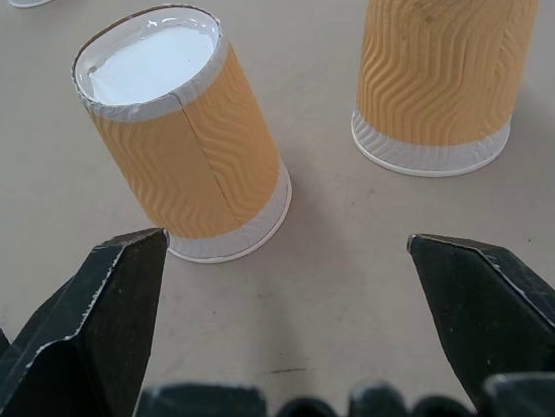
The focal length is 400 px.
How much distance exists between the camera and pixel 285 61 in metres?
0.250

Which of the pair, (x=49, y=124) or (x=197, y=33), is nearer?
(x=197, y=33)

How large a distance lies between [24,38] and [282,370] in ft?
1.130

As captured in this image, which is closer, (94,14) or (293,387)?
(293,387)

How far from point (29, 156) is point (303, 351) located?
0.206 m

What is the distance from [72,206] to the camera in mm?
210

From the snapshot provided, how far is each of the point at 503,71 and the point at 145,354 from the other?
0.500 feet

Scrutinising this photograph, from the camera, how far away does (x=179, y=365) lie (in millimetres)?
153

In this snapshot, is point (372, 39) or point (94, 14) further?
point (94, 14)

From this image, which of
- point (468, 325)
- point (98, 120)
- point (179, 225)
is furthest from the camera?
point (179, 225)

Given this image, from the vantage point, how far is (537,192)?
172mm

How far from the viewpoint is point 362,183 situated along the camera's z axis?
0.189 meters

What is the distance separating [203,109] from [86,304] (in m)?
0.087

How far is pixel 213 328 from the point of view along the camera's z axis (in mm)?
160

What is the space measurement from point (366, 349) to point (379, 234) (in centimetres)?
5.0

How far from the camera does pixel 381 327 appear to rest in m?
0.150

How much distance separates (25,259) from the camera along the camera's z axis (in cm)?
19.5

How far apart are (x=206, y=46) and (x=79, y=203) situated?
4.85 inches

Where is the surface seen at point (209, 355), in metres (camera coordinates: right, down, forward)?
(-0.027, 0.058, 0.153)

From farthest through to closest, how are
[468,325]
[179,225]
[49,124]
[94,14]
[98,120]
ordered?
[94,14] → [49,124] → [179,225] → [98,120] → [468,325]

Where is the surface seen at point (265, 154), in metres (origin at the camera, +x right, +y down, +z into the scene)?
(-0.005, -0.022, 0.166)

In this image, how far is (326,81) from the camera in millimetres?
233

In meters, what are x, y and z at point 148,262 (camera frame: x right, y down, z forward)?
(-0.029, 0.012, 0.087)
